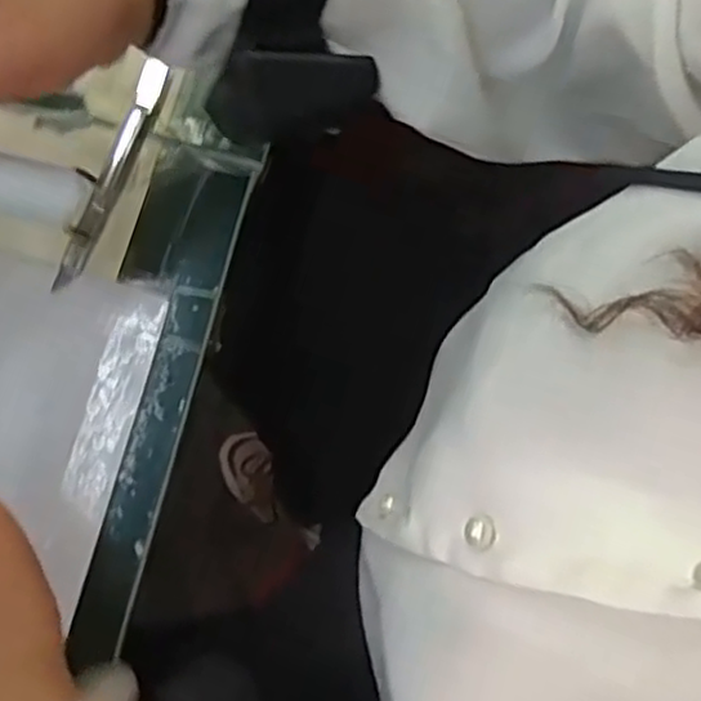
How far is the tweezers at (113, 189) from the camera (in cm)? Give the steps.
Edge pixels: (160, 62), (57, 291)
Physical size across the view ~ 12.7 cm
Size in the image = sqrt((160 - 57)**2 + (291 - 62)**2) = 251 px
Focal length ~ 830 px
Depth = focal length * physical size / size in the image = 830 * 12.7 / 251 = 42.0 cm
